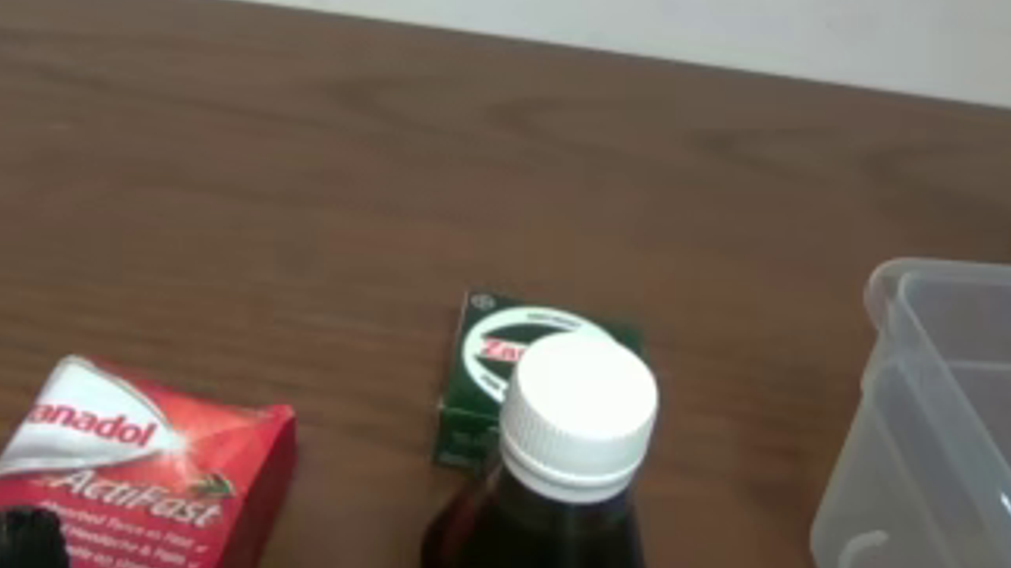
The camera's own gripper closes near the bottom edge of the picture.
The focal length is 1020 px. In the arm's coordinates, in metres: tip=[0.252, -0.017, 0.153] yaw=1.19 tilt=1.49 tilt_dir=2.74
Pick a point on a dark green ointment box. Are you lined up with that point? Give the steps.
Dark green ointment box: at (507, 321)
Where the gripper would land if lowered straight down: below the image
Gap right in the image ≈ 0.018 m
Gap up in the image ≈ 0.209 m
Image right, in the arm's axes = (cos(yaw), sin(yaw)) = (cos(1.19), sin(1.19)) = (0.372, 0.928)
Image up, in the arm's axes = (-sin(yaw), cos(yaw)) = (-0.928, 0.372)
Move = gap right * image right + gap up * image up = 0.018 * (0.372, 0.928) + 0.209 * (-0.928, 0.372) = (-0.187, 0.094) m
Target = tip + move = (0.252, -0.017) + (-0.187, 0.094) = (0.065, 0.077) m
Length of the move = sqrt((-0.187)^2 + 0.094^2) = 0.209 m
Lined up (within 0.02 m)? 0.209 >= 0.02, so no
